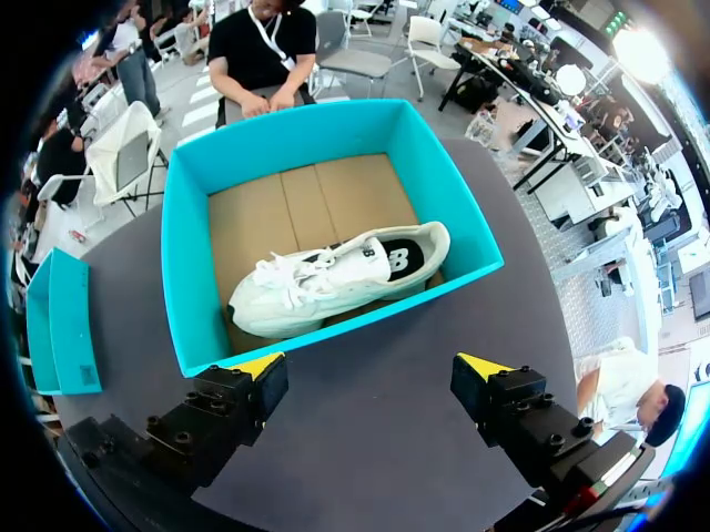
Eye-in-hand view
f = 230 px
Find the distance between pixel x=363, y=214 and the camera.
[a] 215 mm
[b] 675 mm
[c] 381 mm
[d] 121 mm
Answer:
c
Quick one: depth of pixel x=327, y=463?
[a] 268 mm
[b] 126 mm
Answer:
a
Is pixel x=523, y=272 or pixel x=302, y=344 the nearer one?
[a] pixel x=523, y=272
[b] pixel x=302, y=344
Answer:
b
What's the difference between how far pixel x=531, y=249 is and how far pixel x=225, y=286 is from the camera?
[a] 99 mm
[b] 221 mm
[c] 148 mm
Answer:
c
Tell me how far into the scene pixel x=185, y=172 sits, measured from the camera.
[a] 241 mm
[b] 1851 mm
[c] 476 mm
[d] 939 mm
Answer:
a
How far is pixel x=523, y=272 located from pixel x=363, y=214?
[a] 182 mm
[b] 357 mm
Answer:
b
